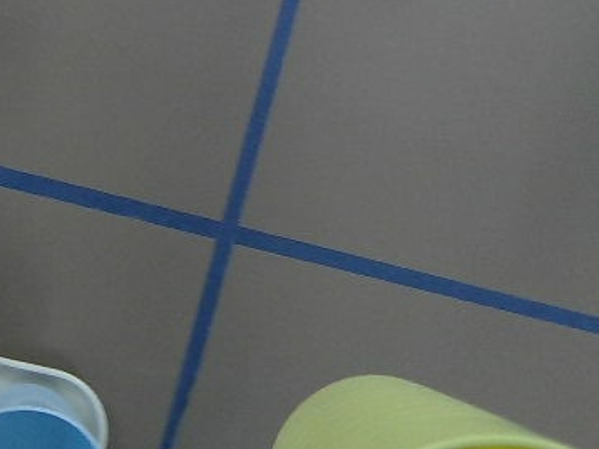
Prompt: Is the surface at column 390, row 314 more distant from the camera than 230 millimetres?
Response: Yes.

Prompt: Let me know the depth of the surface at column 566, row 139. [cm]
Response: Depth: 48.8 centimetres.

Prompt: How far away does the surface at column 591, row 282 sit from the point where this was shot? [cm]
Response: Around 50.5 centimetres.

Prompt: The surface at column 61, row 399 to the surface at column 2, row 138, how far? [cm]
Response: It's about 13.3 centimetres.

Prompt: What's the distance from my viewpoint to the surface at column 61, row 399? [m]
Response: Around 0.384 metres.

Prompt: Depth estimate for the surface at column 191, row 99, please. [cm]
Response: 40.4 centimetres.

